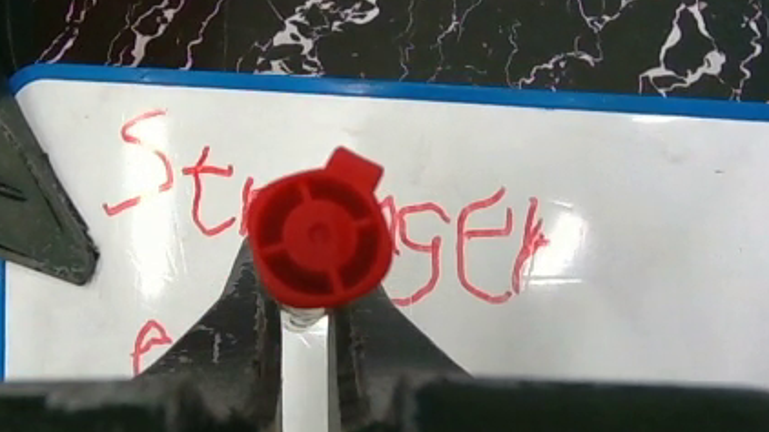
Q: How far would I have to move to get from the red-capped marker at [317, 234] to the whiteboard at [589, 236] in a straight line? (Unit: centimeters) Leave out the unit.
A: 17.3
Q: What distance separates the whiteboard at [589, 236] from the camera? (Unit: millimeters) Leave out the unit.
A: 230
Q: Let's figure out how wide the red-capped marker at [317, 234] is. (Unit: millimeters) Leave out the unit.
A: 15
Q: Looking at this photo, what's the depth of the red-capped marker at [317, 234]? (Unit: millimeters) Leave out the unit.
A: 81
